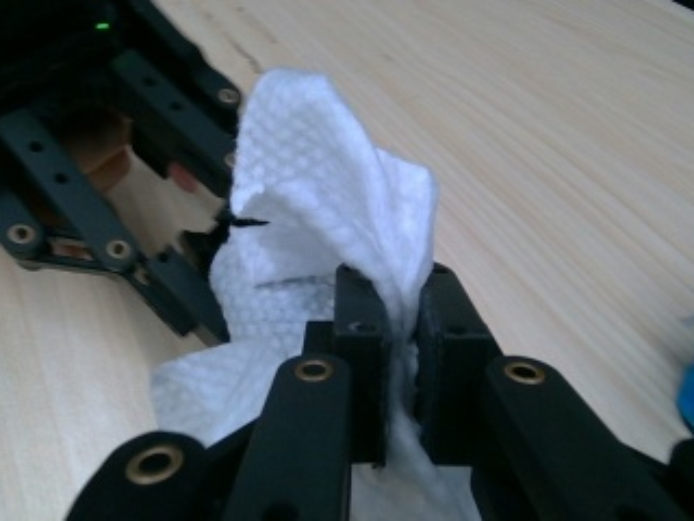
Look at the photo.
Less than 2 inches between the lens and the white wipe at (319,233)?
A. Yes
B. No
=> B
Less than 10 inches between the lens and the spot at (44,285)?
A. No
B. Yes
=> B
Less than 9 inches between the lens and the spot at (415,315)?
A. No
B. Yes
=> B
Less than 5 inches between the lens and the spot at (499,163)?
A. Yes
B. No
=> B
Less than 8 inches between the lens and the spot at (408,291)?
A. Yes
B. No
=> A
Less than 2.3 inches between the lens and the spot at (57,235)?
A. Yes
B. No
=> B
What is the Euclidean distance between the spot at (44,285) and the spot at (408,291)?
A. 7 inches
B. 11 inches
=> A
